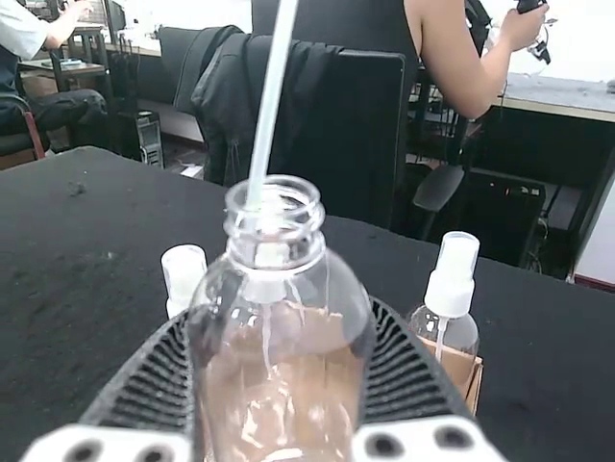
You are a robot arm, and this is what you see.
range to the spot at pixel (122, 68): 2007 mm
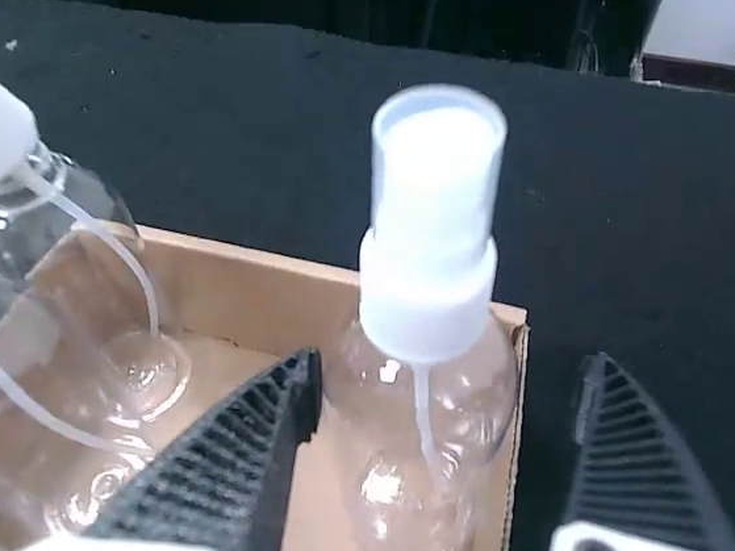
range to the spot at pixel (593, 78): 316 mm
